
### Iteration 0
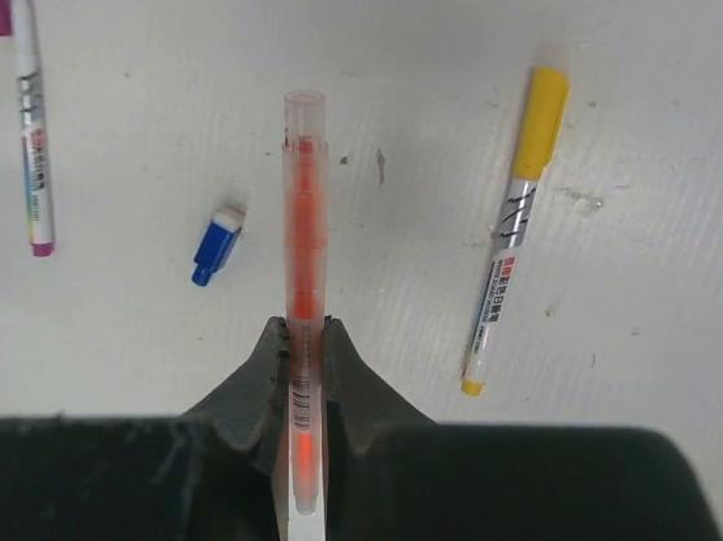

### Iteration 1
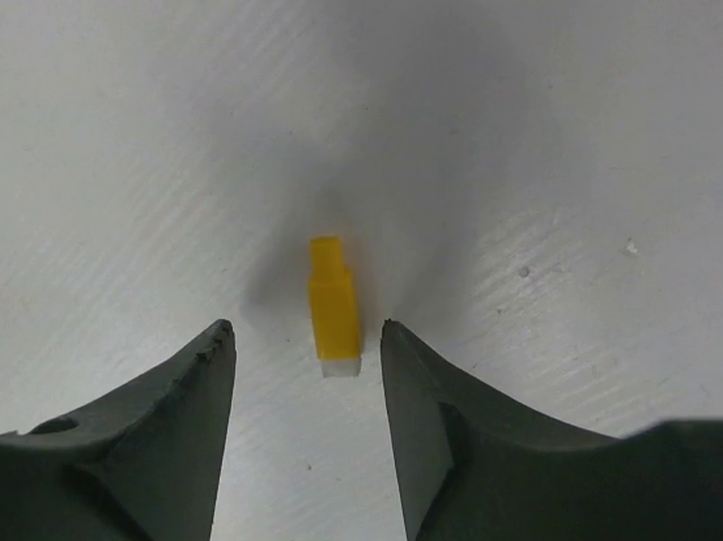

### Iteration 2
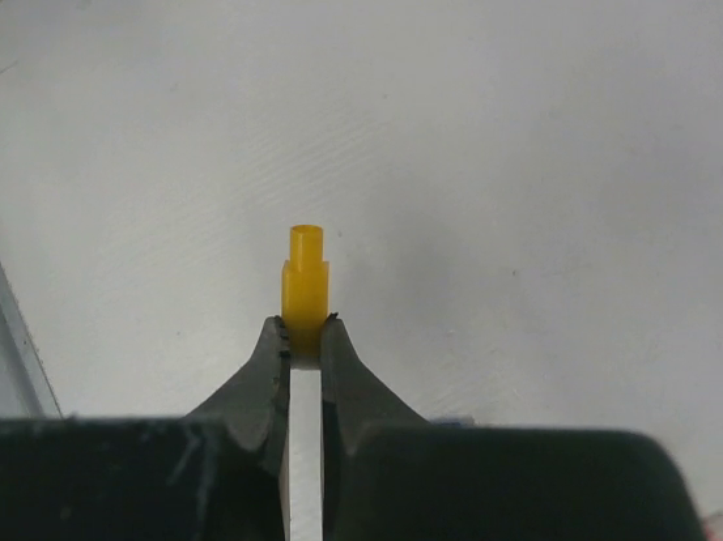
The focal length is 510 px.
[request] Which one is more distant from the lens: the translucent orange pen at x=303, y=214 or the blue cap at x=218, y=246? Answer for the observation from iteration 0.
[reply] the blue cap
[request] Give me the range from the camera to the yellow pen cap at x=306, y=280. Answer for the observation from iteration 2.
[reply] around 0.138 metres
